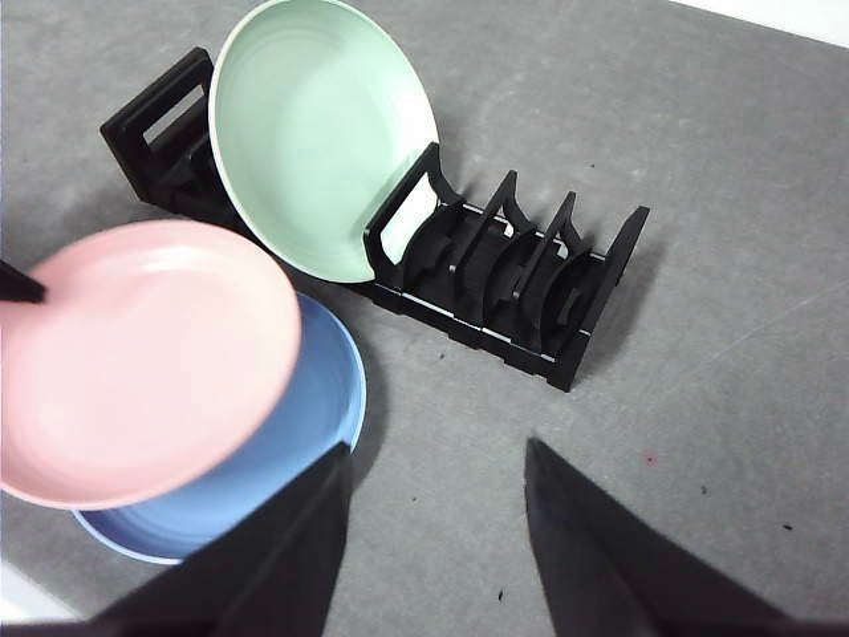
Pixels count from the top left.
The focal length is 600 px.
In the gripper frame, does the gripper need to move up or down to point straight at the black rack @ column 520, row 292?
down

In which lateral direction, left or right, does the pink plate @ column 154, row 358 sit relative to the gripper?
left

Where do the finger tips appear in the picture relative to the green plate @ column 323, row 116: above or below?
below

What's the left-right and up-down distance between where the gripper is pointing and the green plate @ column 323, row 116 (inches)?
left by 3.3 inches; up by 2.0 inches

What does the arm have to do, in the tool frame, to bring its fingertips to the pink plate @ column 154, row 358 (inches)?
left by 6.7 inches; down by 3.3 inches; forward by 8.9 inches

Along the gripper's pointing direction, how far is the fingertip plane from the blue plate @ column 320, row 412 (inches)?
about 10.2 inches

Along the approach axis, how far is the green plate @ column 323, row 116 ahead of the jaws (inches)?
about 14.7 inches

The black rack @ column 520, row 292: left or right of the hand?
right

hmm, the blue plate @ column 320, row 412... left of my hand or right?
left

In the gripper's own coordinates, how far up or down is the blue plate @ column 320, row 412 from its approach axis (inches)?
down by 5.5 inches

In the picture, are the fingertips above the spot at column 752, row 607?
yes

